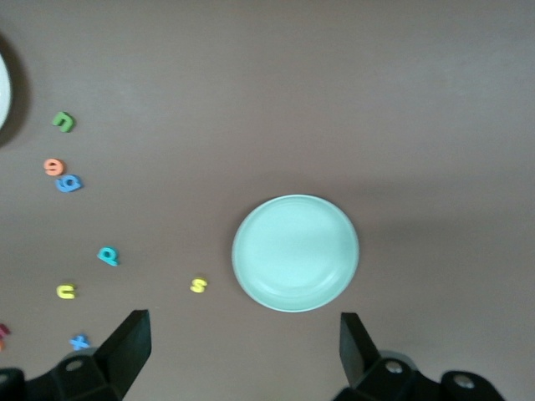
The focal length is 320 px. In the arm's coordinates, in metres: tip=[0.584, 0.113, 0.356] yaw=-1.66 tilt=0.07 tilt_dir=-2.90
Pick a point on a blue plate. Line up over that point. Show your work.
Blue plate: pixel (296, 244)
Going straight down, the gripper lands at: (255, 199)
Gap right in the picture ≈ 0.065 m
Gap up in the picture ≈ -0.076 m
Picture right, in the arm's axes = (cos(yaw), sin(yaw)) = (cos(-1.66), sin(-1.66)) = (-0.089, -0.996)
Picture up, in the arm's axes = (-sin(yaw), cos(yaw)) = (0.996, -0.089)
Move = gap right · picture right + gap up · picture up = 0.065 · (-0.089, -0.996) + (-0.076) · (0.996, -0.089) = (-0.081, -0.058) m
New position = tip + move = (0.584, 0.113) + (-0.081, -0.058) = (0.503, 0.055) m
Distance to move = √((-0.081)² + (-0.058)²) = 0.100 m
Lined up before the move (within 0.02 m)? 0.100 ≥ 0.02, so no
